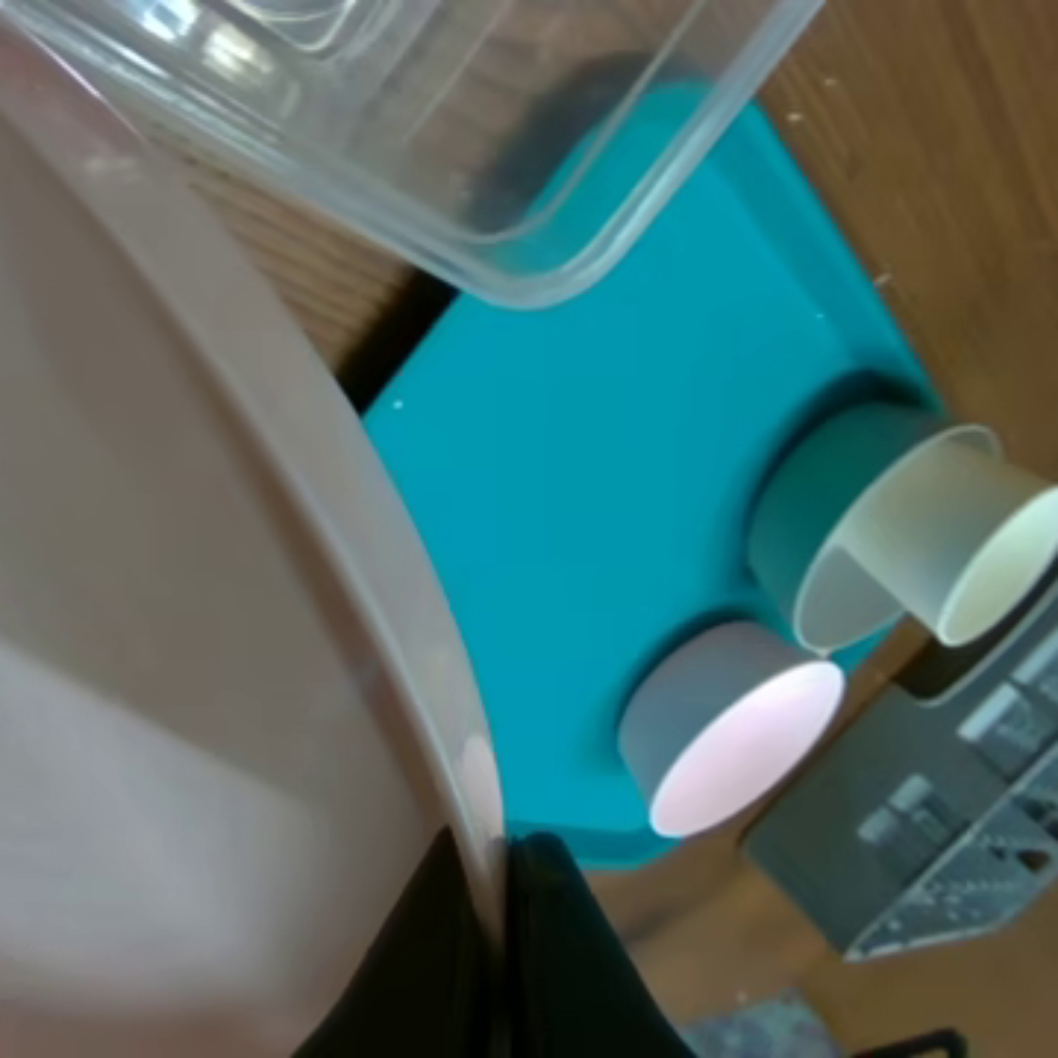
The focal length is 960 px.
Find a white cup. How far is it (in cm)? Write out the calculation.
Location: (736, 703)
Edges: (644, 797), (794, 647)
Size in pixels = sqrt((794 - 644)^2 + (797 - 647)^2) = 212 px
Real size ≈ 10.0 cm
Distance from the camera = focal length * real size / size in pixels = 960 * 10.0 / 212 = 45.3 cm
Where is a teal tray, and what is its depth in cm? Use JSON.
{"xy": [586, 421], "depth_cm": 33.4}
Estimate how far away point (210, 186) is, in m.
0.222
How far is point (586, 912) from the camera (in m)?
0.074
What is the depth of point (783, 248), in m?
0.330
